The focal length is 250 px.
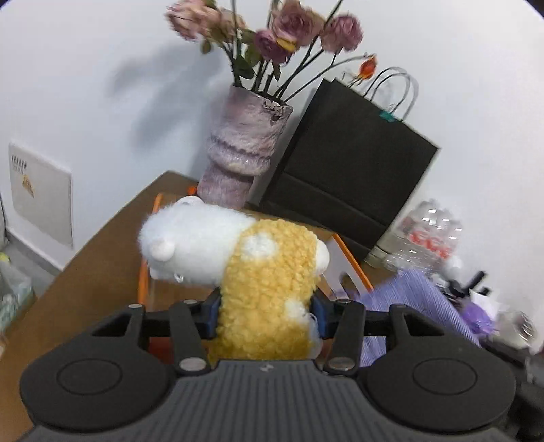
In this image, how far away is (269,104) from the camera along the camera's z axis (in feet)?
1.227

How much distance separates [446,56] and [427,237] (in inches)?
17.69

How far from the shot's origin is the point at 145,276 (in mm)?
215

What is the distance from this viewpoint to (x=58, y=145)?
0.539 m

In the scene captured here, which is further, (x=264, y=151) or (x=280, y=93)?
(x=264, y=151)

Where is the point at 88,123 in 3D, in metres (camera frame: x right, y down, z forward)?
(-0.478, -0.279, 0.509)

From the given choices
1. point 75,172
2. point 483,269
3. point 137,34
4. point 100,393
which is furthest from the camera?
point 483,269

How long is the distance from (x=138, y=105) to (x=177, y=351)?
0.604 meters

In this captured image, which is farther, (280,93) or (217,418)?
(280,93)

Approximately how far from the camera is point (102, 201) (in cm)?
62.7

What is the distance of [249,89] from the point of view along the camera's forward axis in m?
0.406

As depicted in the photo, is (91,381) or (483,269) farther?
(483,269)

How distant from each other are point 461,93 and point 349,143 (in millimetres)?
350

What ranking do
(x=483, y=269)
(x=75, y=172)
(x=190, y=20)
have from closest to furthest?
(x=190, y=20), (x=75, y=172), (x=483, y=269)

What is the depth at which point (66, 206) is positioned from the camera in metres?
0.642

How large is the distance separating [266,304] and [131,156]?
23.63 inches

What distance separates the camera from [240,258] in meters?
0.128

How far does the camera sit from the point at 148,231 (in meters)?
0.136

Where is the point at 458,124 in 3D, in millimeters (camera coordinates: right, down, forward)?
(453, -247, 441)

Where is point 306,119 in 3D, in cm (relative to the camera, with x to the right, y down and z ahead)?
(6.8, -19.1, 41.7)

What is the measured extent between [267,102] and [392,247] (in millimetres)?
441

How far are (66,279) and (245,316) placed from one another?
0.259m

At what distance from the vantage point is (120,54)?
1.383ft
